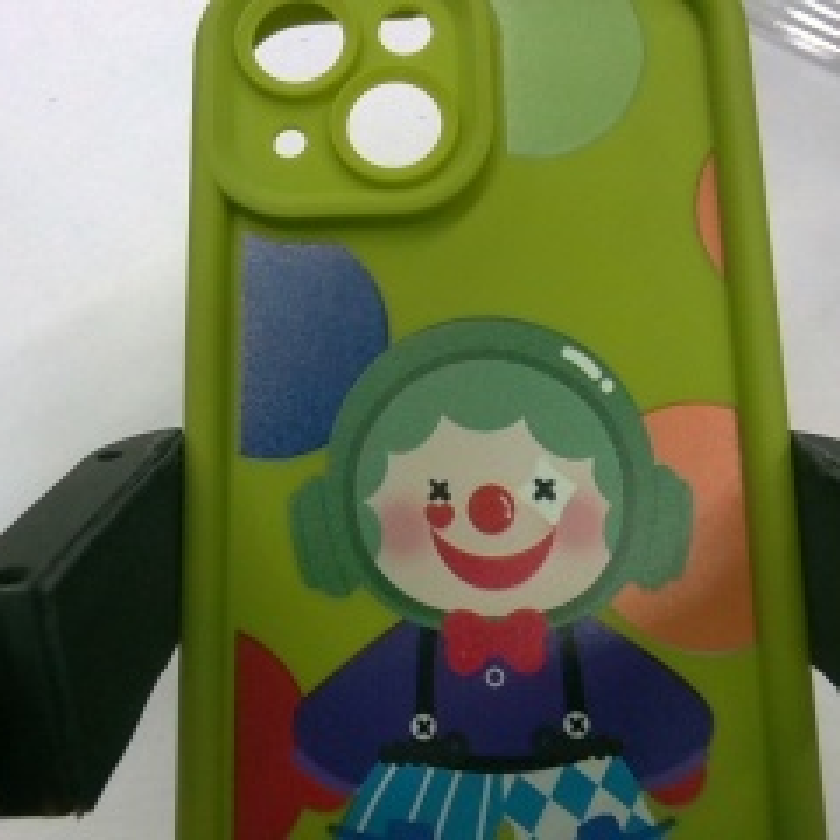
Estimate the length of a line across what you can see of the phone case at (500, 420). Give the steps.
Real span ~ 6.9 cm
Opposite edges: (187, 420), (785, 420)
Span in the image = 785 - 187 = 598 px
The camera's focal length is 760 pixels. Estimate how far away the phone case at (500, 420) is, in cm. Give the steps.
Distance = focal length * real span / span in the image = 760 * 6.9 / 598 = 8.8 cm
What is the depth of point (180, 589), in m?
0.085
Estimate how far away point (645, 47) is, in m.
0.093
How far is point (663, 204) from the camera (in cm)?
9.0
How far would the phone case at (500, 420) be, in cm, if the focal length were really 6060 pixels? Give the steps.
Distance = focal length * real span / span in the image = 6060 * 6.9 / 598 = 69.9 cm
